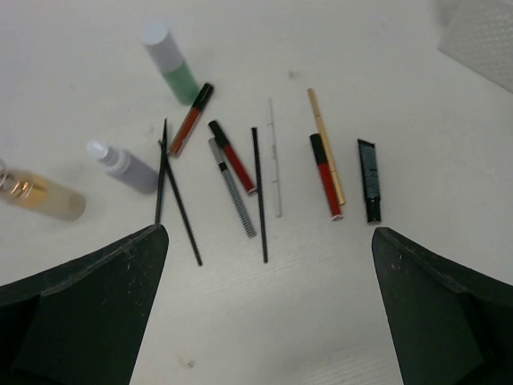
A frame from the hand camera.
closer to the fingertips — the black tube at [369, 180] or the amber bottle at [40, 199]?
the black tube
With the white pencil at [273, 155] as the goal, is the required motion of the green bottle at [172, 61] to the left or to the right in the image?
right
To close up the space between the gripper and the red gloss tube at [324, 175], which way should the gripper move sideways?
right
Is the black pencil at [260, 196] currently to the right of your hand? Answer yes or no.
no
As pictured, is the tan pencil at [322, 133] to the right or the left of the gripper fingers?
right
Which direction, right or left, would a robot push the amber bottle at [40, 199] to get it to the grey spray bottle at [125, 165]?
right
Is 40 centimetres forward too short, in the sense that the gripper's fingertips would stop short of the tan pencil at [322, 133]? Answer yes or no.
no
